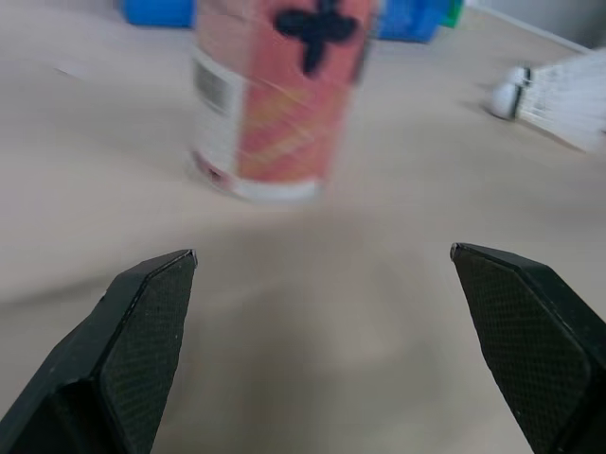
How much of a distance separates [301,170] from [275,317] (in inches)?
2.57

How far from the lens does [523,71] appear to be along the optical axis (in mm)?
323

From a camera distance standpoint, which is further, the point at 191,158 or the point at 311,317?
the point at 191,158

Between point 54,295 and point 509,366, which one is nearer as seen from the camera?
point 509,366

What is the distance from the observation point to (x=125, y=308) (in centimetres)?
6.7

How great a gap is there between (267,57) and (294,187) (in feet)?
0.177

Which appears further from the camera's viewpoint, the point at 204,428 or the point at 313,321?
the point at 313,321

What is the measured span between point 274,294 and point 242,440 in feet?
0.142

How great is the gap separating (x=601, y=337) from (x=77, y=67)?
0.796 ft

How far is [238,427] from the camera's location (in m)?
0.087

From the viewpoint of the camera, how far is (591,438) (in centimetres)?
5.8

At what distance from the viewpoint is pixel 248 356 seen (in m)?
0.101

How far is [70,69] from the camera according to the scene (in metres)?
0.195

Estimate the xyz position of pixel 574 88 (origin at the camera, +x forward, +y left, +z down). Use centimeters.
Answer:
(31.0, -22.9, -11.7)

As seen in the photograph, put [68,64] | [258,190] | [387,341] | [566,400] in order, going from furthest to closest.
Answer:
[68,64], [258,190], [387,341], [566,400]

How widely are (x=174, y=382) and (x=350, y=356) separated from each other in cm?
4.8

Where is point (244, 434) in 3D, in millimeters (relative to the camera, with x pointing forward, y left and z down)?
(86, 13, 48)

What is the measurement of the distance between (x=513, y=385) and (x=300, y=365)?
5.2 cm

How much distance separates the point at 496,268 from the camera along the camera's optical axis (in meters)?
0.081

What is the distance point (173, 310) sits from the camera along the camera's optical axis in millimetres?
85

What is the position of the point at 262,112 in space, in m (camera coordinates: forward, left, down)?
(0.131, 0.014, -0.041)

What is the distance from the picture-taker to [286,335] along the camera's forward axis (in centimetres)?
10.9

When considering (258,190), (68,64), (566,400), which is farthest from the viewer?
(68,64)
